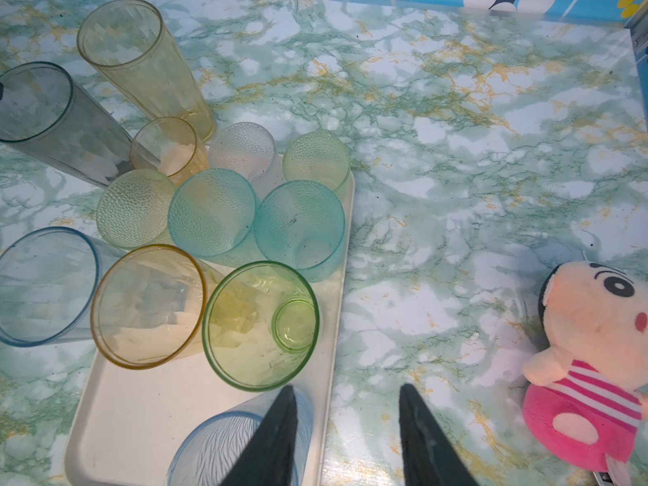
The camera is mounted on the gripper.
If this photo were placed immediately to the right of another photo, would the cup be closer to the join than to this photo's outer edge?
yes
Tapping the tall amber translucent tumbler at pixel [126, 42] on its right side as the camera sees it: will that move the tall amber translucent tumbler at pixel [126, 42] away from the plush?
yes
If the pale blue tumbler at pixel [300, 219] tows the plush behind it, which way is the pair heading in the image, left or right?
left
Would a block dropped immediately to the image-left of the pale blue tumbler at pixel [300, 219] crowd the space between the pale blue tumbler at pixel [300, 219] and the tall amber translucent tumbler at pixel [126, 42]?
yes
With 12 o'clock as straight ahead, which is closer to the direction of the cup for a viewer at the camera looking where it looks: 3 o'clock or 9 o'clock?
9 o'clock
